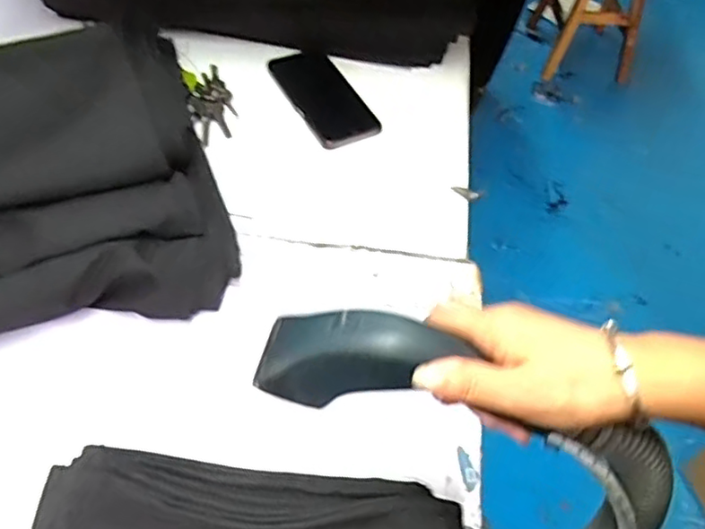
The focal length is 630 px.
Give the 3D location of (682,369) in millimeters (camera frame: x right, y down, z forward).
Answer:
(176, 56, 335)

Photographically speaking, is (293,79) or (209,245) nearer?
(209,245)

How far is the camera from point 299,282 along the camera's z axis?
0.59m

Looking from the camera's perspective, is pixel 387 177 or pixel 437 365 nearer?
pixel 437 365

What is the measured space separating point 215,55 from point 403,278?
0.40 meters

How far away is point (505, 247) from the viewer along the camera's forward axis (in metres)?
1.79

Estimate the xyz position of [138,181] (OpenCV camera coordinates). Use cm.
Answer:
(-17.8, -6.9, 52.4)

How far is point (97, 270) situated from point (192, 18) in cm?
40.1

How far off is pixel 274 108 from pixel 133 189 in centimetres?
26.9

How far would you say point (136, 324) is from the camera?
55.9 cm

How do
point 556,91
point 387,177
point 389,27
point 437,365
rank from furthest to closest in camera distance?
point 556,91 → point 389,27 → point 387,177 → point 437,365

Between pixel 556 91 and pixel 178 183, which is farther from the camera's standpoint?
pixel 556 91

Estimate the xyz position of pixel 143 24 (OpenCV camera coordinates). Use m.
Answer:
(-0.224, -0.256, 0.672)

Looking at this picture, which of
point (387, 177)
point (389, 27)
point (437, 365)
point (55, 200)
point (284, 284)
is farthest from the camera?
point (389, 27)

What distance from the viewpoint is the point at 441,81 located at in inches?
31.36

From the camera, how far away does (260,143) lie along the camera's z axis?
71.1 centimetres

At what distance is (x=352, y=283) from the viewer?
590 millimetres

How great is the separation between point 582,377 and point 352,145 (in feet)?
1.42

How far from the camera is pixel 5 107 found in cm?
53.7

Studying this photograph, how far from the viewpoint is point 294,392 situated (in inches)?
15.52

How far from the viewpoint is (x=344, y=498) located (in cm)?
41.0

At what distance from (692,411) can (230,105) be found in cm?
58.9

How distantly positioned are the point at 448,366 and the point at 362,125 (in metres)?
0.44
